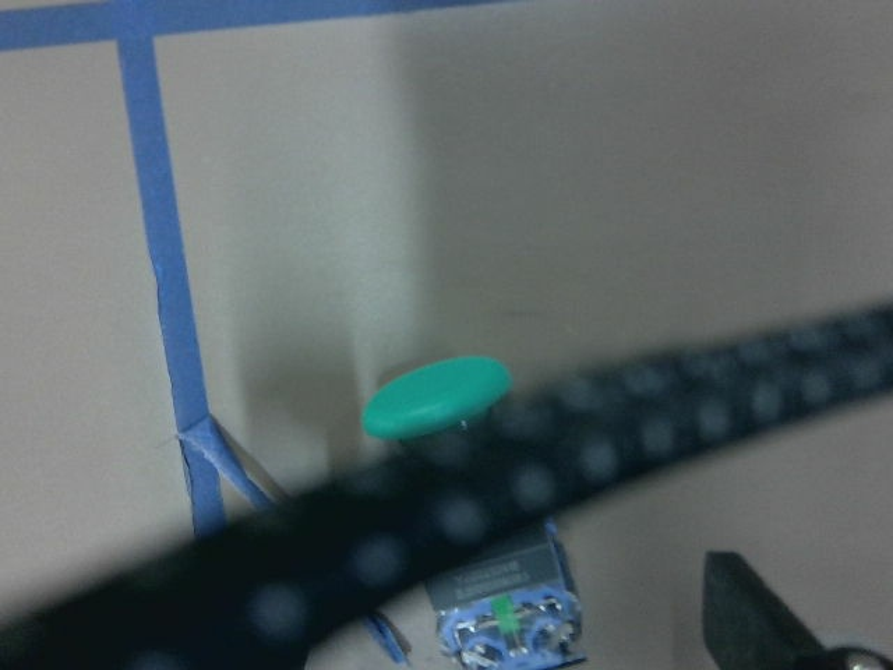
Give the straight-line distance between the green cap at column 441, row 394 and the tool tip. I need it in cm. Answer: 4.6 cm.
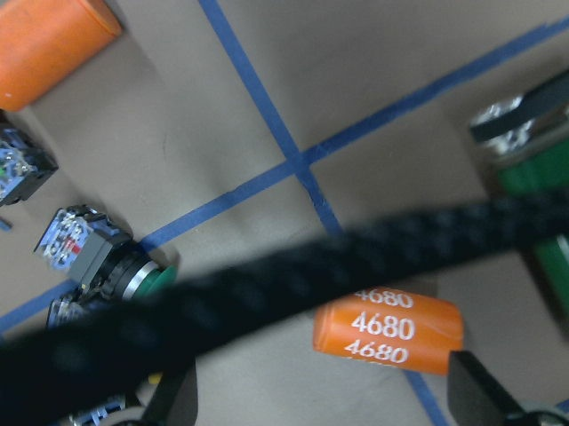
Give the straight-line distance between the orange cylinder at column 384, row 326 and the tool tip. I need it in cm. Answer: 8.3 cm.
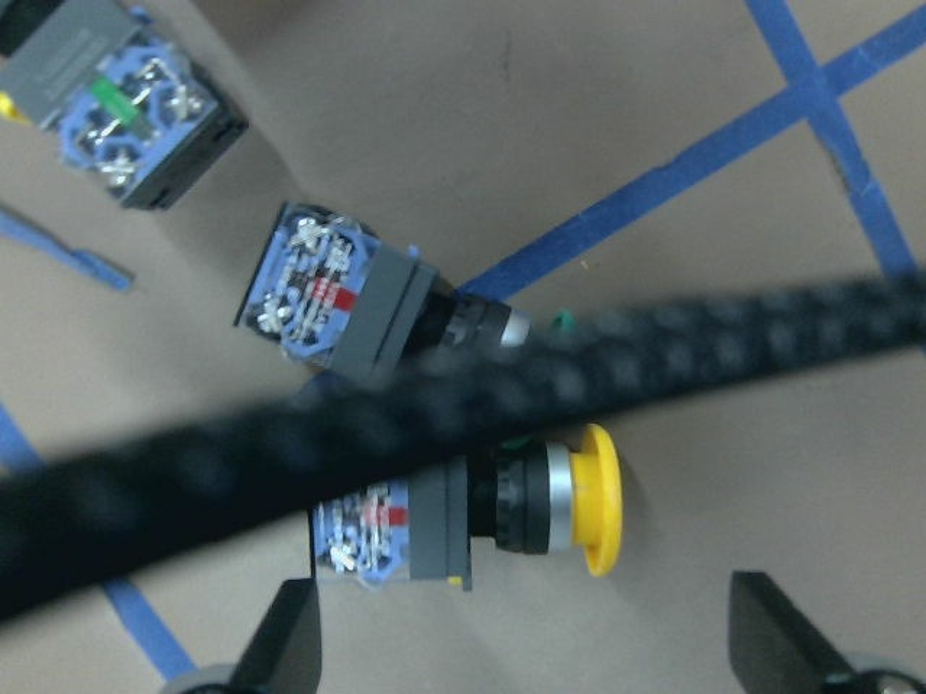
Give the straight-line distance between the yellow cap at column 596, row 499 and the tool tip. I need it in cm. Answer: 3.0 cm.
